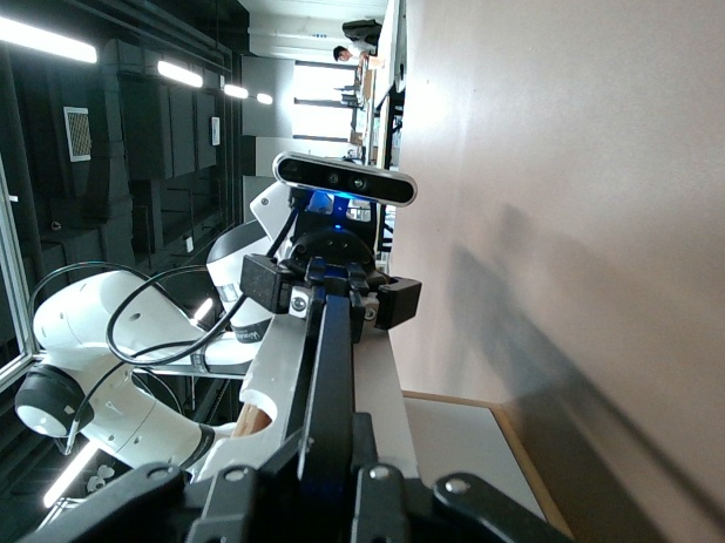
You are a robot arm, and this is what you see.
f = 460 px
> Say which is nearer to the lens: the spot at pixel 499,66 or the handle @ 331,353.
The handle @ 331,353
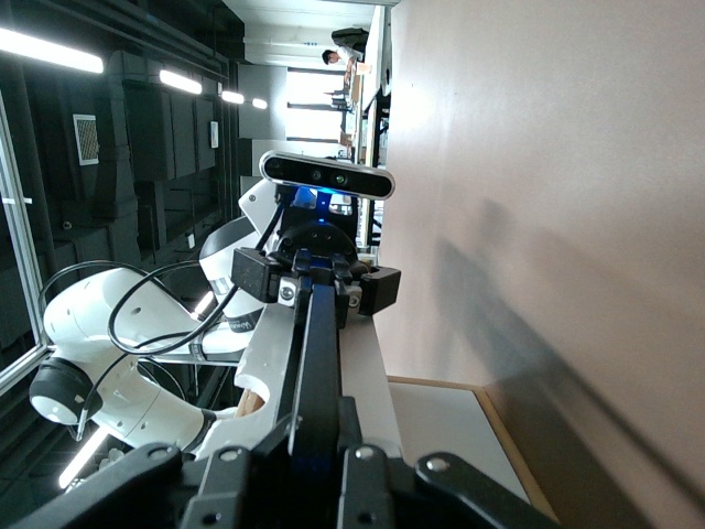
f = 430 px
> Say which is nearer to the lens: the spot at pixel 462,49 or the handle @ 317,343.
The handle @ 317,343
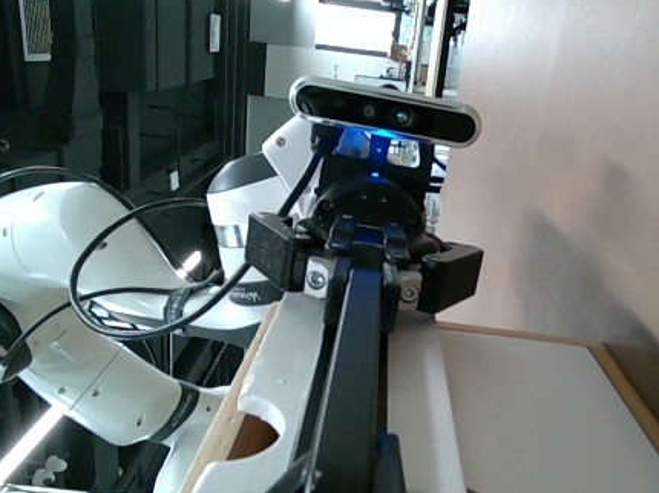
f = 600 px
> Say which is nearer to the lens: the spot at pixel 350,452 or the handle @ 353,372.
The spot at pixel 350,452
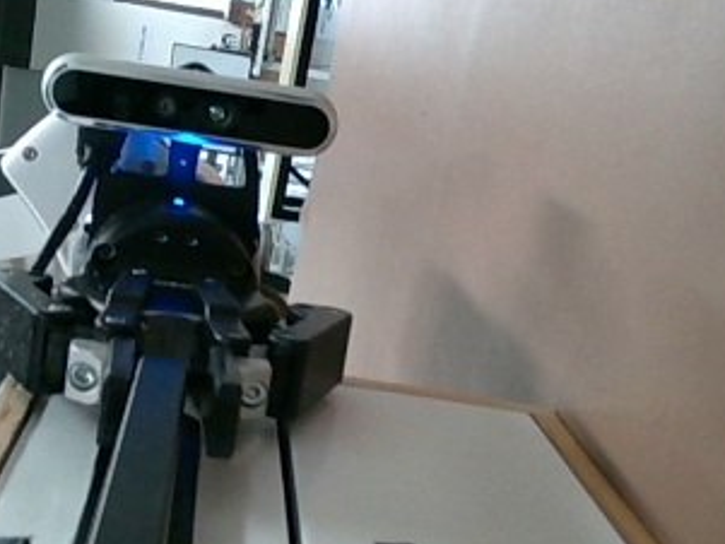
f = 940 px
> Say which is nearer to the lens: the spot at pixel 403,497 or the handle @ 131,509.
The handle @ 131,509
